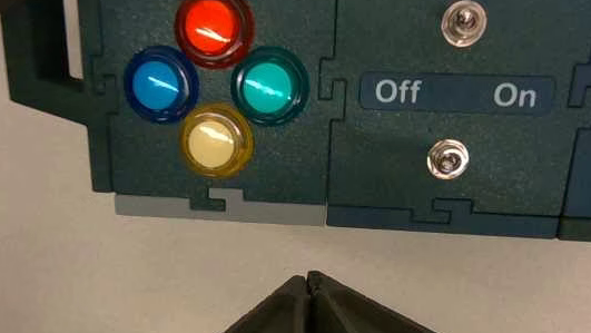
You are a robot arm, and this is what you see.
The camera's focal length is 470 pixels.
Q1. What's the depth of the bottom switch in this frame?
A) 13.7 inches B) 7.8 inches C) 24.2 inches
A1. B

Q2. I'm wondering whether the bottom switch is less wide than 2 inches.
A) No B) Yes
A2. B

